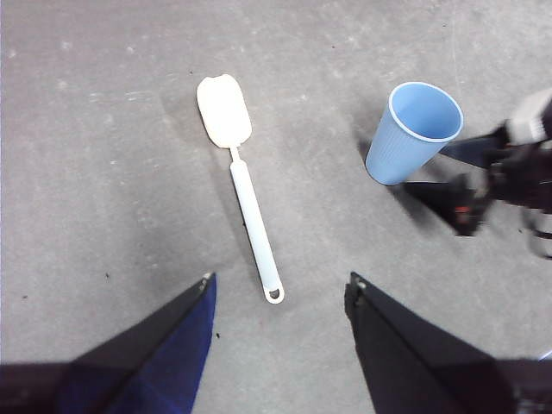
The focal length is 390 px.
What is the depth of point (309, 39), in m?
0.635
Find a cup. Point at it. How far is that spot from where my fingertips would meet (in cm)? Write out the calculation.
Where the fingertips would meet: at (282, 286), depth ≈ 13.3 cm
Cup: at (423, 118), depth ≈ 45.7 cm
Ahead = object depth - fingertip depth = 45.7 - 13.3 = 32.4 cm
Right of the fingertips ≈ 16.4 cm
Down from the fingertips ≈ -13.1 cm
Distance = sqrt(ahead^2 + right^2 + down^2) = sqrt(32.4^2 + 16.4^2 + (-13.1)^2) = 38.6 cm
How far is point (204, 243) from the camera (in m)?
0.426
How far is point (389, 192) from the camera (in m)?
0.496
